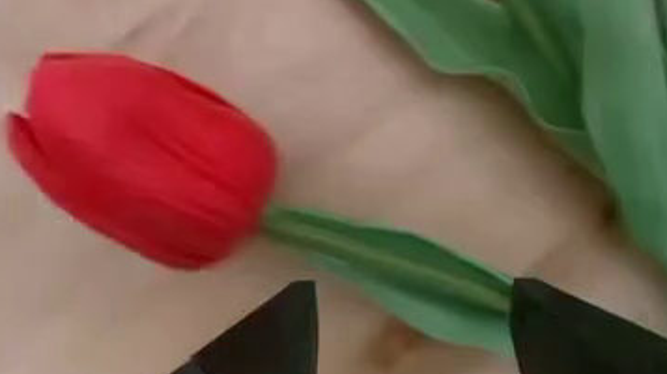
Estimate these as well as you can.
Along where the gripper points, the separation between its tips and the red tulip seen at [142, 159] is 0.8cm.
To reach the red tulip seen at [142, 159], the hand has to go left.
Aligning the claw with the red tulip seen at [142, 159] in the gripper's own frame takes 4.8cm left and 2.6cm up.
